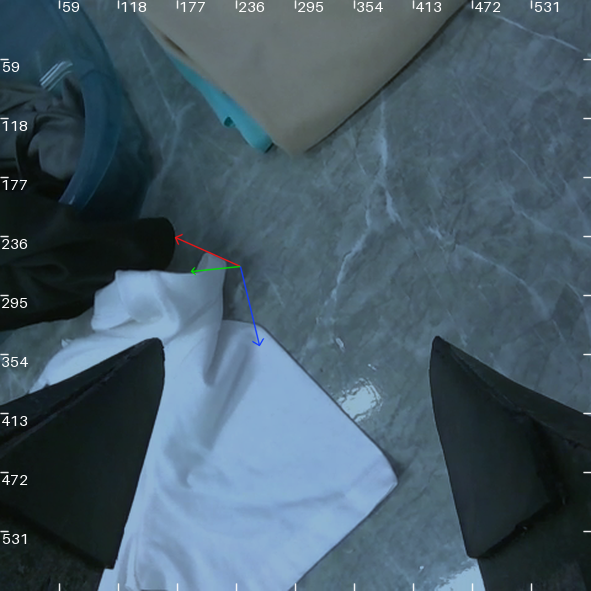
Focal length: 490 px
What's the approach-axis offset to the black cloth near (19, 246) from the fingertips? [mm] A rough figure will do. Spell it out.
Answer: one hundred nineteen millimetres
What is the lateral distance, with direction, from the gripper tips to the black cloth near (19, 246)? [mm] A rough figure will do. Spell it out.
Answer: one hundred sixty-eight millimetres to the left
